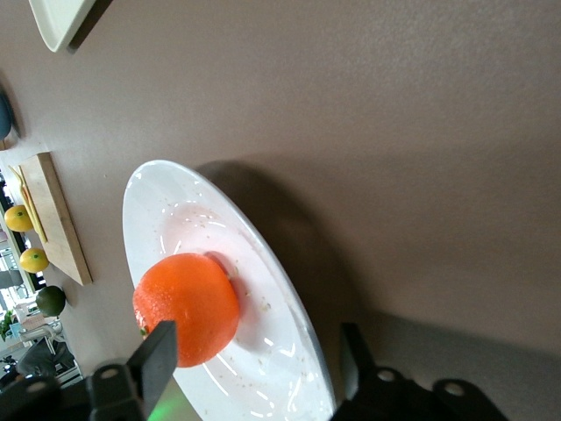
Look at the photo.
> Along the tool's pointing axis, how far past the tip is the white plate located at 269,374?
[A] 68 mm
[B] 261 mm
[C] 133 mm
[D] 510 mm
A
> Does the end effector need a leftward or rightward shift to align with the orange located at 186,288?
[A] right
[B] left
B
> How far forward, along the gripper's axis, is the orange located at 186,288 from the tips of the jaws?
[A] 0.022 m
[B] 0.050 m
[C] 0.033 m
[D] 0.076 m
B
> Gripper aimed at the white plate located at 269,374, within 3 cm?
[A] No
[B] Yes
A
